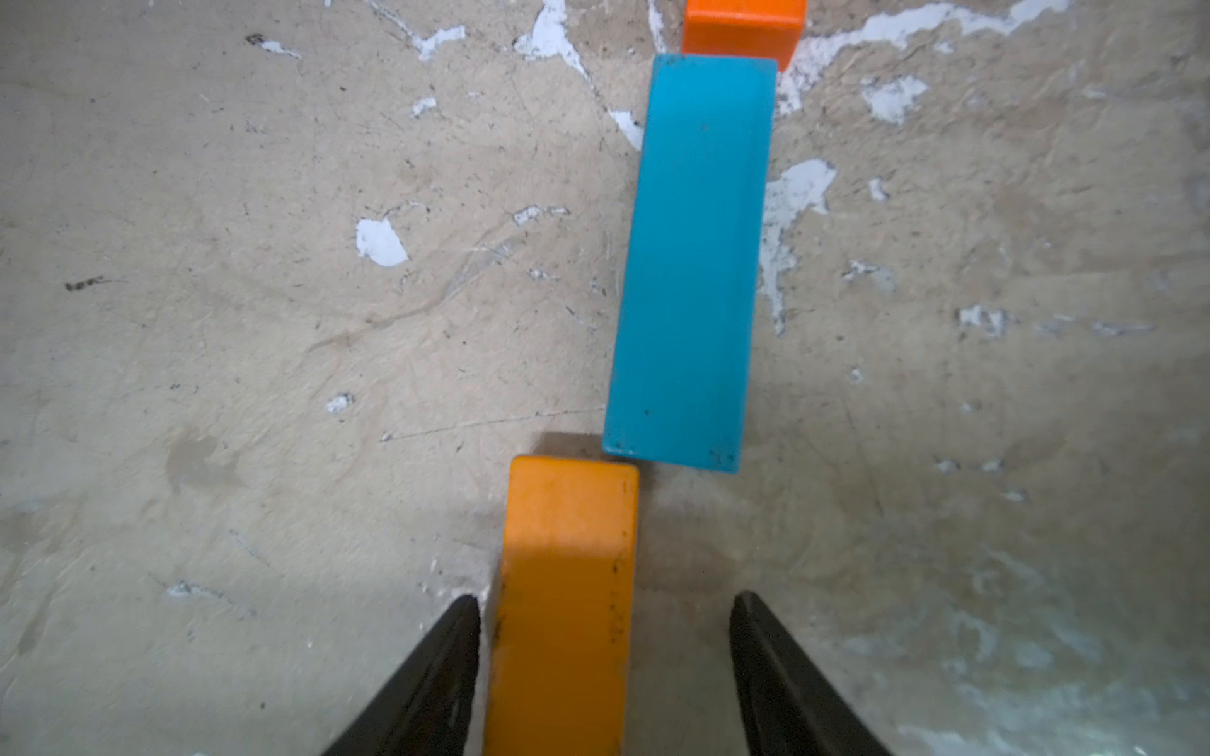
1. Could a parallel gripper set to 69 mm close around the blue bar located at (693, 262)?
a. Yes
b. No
a
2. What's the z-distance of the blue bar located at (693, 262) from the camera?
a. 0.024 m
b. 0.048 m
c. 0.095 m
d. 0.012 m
c
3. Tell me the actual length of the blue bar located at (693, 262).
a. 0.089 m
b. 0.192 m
a
